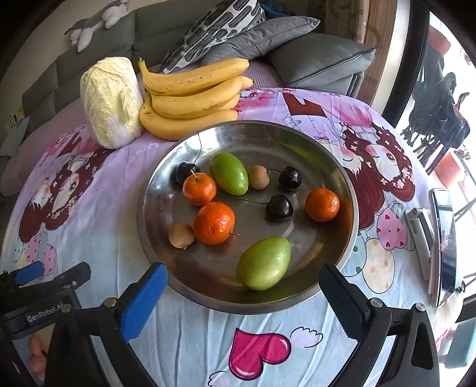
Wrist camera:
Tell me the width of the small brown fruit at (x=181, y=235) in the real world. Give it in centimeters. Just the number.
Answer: 2.6
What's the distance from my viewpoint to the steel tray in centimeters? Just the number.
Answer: 19.9
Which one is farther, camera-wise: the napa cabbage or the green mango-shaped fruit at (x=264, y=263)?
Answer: napa cabbage
